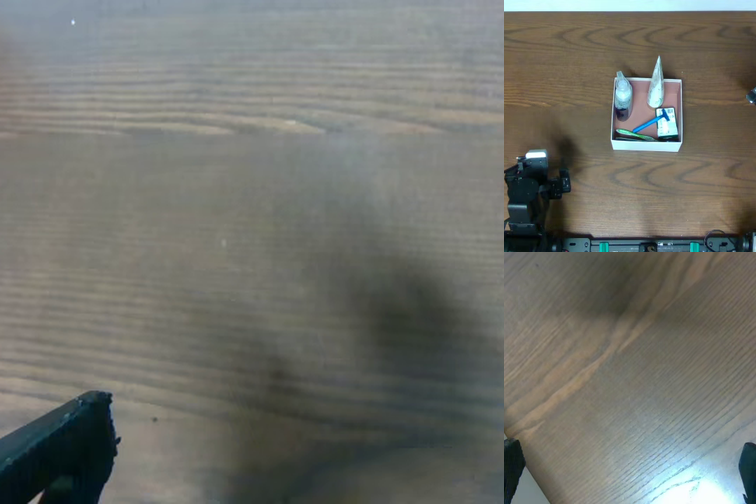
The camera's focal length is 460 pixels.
Which is farther away in this picture, the spot at pixel x=143, y=229 or the spot at pixel x=14, y=478? Reply in plain English.

Comparing the spot at pixel x=14, y=478 and the spot at pixel x=143, y=229, the more distant object is the spot at pixel x=143, y=229.

Depth estimate for the spot at pixel x=479, y=257, please. I need it in inches. Reply in plain English.

The distance from the camera to the spot at pixel x=479, y=257 comes out to 8.6 inches.

I want to know how far the spot at pixel x=143, y=229 is from the spot at pixel x=328, y=452. I need it in inches. Reply in plain English.

A straight line from the spot at pixel x=143, y=229 to the spot at pixel x=328, y=452 would be 6.3 inches long.

